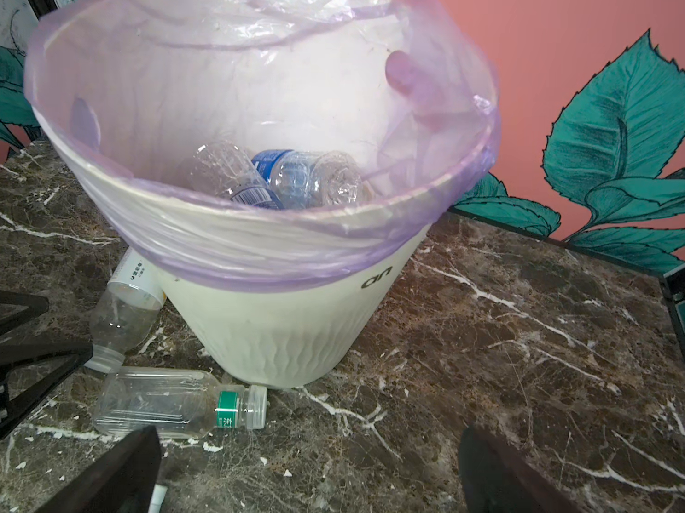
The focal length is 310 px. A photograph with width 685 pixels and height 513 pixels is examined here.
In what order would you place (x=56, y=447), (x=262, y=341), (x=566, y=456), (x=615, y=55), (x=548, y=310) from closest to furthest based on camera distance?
(x=262, y=341) → (x=56, y=447) → (x=566, y=456) → (x=615, y=55) → (x=548, y=310)

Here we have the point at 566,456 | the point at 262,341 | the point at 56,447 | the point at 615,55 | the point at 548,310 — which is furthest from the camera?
the point at 548,310

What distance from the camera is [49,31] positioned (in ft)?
0.52

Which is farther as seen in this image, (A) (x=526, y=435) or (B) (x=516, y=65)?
(B) (x=516, y=65)

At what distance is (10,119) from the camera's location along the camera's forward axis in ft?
1.72

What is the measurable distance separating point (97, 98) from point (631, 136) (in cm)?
62.4

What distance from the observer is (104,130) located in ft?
0.67

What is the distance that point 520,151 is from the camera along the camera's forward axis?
1.728 ft

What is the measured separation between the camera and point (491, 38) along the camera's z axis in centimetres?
44.0

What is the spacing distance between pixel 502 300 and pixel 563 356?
9.6cm

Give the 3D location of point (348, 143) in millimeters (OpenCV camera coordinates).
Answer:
(4, -115, 347)

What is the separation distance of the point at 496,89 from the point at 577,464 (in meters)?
0.40

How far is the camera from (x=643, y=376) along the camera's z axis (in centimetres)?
45.5

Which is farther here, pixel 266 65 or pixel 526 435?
pixel 526 435

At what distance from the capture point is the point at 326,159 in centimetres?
35.2

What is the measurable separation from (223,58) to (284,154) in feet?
0.34

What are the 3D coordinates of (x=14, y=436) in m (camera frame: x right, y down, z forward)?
(-0.348, 0.179, 0.281)

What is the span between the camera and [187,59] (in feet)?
0.87

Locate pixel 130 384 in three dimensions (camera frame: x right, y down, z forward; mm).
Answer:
(-213, 120, 281)

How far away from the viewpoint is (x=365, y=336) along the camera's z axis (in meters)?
0.42

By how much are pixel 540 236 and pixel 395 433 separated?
451 millimetres

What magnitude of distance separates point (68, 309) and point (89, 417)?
0.14 m
